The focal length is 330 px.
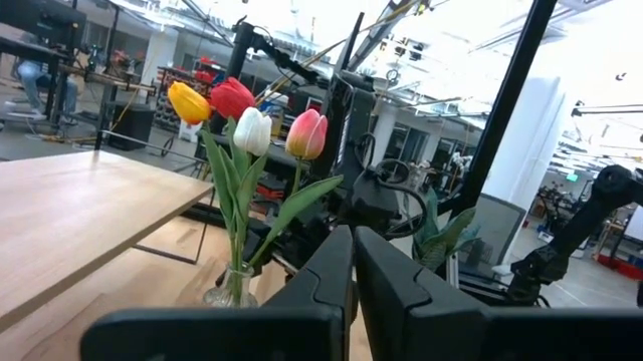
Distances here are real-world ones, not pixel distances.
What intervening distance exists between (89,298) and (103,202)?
5.83 inches

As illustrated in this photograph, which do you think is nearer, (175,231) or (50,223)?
(50,223)

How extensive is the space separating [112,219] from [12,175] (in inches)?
5.46

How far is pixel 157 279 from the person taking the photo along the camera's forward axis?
49.3 cm

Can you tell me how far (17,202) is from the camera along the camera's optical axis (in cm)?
30.3

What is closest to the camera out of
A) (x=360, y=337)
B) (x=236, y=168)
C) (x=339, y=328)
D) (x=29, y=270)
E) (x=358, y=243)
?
(x=339, y=328)

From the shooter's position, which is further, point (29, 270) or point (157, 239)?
point (157, 239)

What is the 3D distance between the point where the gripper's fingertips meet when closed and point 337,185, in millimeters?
257

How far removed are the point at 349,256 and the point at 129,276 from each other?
0.511 meters

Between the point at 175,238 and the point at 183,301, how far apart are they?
0.679 feet

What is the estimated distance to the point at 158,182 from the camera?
1.564 feet

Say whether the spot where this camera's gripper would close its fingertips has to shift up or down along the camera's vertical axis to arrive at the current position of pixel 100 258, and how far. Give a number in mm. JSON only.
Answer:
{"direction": "down", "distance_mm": 42}

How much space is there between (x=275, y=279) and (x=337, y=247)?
530 mm

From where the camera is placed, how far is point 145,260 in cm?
53.0

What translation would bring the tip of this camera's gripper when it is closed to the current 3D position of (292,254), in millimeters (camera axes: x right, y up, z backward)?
(-47, -65, -271)

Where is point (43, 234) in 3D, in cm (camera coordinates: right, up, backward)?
(-23.1, -4.2, -26.4)

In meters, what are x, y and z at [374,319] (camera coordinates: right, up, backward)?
(0.012, -0.033, -0.079)

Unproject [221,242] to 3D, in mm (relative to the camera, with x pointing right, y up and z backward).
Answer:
(-214, -124, -675)

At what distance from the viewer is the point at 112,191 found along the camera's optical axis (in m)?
0.393

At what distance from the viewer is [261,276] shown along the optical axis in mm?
580

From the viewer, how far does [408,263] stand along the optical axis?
0.250ft

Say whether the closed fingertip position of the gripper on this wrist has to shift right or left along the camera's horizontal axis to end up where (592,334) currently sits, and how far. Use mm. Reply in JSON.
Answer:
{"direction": "right", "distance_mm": 19}

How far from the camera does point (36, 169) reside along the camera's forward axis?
0.389 metres

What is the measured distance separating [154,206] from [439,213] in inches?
22.60

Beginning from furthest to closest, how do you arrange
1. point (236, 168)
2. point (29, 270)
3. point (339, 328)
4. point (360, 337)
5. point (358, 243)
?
point (360, 337)
point (236, 168)
point (29, 270)
point (358, 243)
point (339, 328)

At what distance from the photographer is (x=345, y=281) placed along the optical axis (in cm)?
6.8
